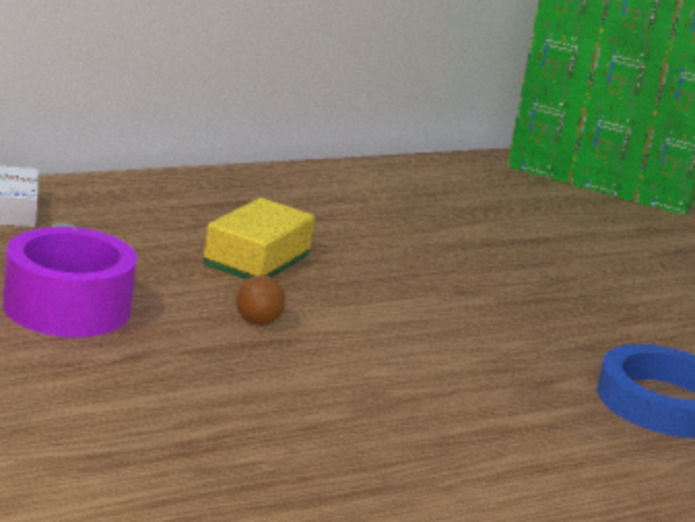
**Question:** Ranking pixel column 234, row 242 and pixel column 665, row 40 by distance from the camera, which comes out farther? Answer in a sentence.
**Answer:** Pixel column 665, row 40 is the more distant one.

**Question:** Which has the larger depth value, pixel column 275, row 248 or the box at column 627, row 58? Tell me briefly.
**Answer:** The box at column 627, row 58, I'd say.

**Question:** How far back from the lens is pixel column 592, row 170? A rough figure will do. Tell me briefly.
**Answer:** Estimated at 5 ft.

